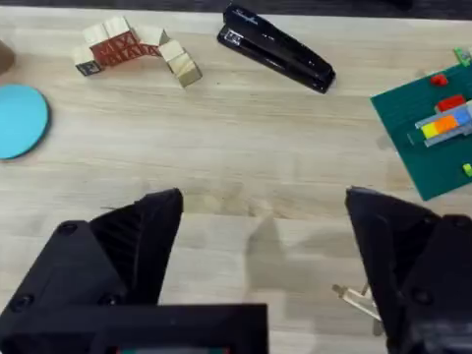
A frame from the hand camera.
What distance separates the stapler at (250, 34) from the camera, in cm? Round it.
49
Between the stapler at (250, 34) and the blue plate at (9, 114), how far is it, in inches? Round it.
15
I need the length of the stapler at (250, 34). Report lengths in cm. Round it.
17
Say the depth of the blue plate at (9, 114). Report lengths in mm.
524
